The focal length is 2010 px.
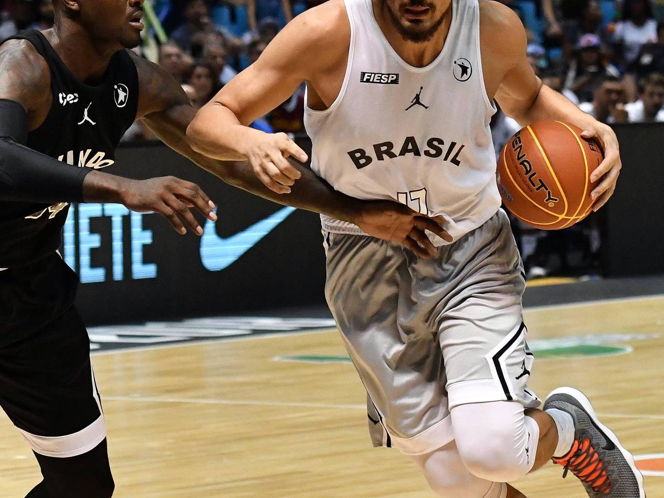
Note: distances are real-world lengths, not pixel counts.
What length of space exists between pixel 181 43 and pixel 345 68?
12.5 metres

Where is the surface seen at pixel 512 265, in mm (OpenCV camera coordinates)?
(449, 41, 4996)

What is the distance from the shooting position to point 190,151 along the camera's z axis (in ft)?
16.2

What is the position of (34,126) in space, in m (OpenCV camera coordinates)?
(-0.70, -0.29, 4.71)

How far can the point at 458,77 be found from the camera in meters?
4.83

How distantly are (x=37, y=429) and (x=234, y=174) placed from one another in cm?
80

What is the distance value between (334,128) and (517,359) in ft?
2.31

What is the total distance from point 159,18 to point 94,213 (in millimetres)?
5549

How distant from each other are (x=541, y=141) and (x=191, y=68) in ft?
33.7

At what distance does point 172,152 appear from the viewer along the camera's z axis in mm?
13088

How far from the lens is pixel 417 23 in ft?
15.5

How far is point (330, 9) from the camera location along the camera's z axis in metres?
4.80

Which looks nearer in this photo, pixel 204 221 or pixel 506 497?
pixel 506 497

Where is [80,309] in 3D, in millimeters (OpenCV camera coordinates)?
(-1612, 391, 12879)

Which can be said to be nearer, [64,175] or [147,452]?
[64,175]

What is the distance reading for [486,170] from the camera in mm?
4976

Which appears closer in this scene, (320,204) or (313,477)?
(320,204)

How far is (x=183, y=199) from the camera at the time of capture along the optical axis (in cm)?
416

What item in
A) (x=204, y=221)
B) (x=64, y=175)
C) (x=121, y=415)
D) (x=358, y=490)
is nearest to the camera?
(x=64, y=175)

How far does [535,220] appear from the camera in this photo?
4999 millimetres

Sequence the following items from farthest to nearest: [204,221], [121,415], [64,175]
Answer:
[204,221] > [121,415] > [64,175]

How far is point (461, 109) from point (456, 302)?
464mm

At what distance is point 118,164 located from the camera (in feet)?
41.9
